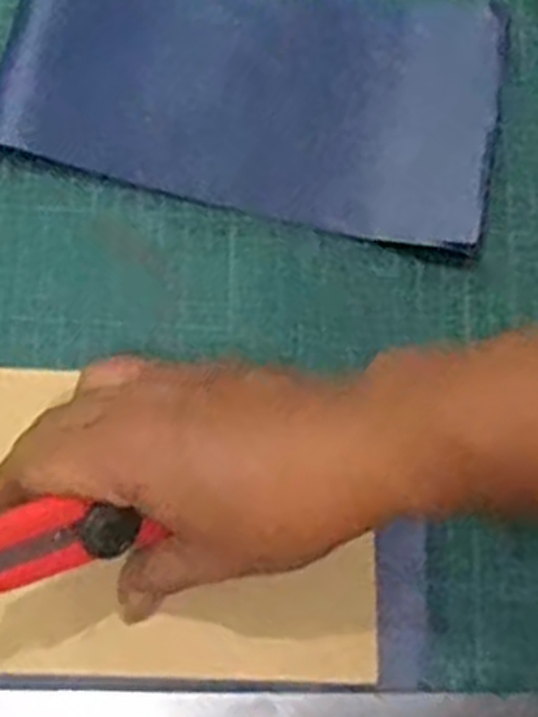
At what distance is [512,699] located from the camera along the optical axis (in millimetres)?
431

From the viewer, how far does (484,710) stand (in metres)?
0.424

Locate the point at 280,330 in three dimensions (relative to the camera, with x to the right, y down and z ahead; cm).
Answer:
(0.4, -1.2, 45.2)

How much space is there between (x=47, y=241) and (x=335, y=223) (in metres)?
0.125

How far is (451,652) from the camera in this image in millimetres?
432

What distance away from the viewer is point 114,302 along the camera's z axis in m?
0.446

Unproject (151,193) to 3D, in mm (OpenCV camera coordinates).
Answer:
(-52, -72, 454)

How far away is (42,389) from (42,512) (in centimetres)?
7.5

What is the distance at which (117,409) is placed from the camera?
1.196 feet

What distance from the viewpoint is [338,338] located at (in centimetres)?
45.4

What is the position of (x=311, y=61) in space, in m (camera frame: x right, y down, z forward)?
(0.019, -0.136, 0.480)

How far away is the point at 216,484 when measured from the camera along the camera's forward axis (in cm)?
34.7

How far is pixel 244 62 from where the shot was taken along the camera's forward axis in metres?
0.476

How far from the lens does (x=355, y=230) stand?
46.1cm

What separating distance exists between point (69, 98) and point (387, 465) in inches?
9.27
